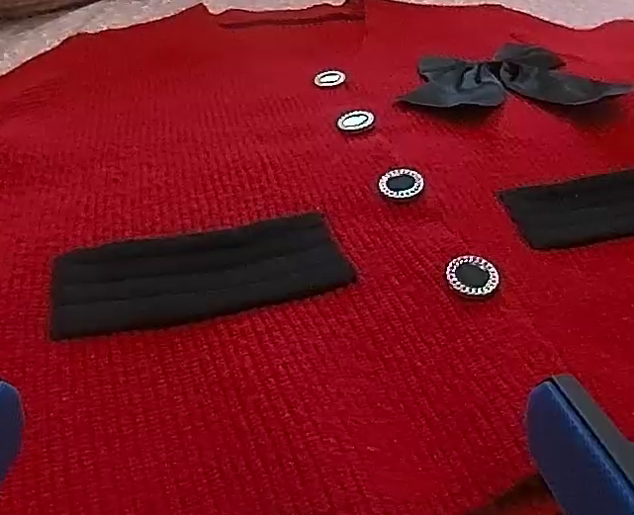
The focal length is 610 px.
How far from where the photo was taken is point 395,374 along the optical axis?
0.674 feet

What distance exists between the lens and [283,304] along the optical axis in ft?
0.76

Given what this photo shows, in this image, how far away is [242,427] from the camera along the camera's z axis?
0.19m

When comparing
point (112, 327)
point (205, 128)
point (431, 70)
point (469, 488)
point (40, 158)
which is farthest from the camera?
point (431, 70)

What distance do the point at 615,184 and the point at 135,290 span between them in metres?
0.25

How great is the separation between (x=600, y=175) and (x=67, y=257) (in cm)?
27.1

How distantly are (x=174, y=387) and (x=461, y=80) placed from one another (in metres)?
0.29

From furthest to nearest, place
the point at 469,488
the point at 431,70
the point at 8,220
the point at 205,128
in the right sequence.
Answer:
the point at 431,70
the point at 205,128
the point at 8,220
the point at 469,488

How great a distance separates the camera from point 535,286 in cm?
24.3

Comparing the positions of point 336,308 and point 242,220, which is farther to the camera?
point 242,220

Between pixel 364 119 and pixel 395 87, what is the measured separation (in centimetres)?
6.2

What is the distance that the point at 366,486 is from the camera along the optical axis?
6.61 inches

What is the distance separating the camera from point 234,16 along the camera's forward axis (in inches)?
19.44

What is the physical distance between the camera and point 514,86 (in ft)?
1.28

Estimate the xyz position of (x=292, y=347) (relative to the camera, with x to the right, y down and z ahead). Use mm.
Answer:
(-9, 32, 216)

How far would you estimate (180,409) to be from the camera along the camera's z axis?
194mm

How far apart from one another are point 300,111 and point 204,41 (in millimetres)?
142

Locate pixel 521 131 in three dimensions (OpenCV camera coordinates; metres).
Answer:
(0.123, -0.073, 0.342)

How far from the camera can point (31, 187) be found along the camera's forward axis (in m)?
0.28

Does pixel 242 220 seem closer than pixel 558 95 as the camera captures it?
Yes

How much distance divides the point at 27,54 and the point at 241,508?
436 millimetres

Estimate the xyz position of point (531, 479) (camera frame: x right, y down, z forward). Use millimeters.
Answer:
(68, 71, 176)
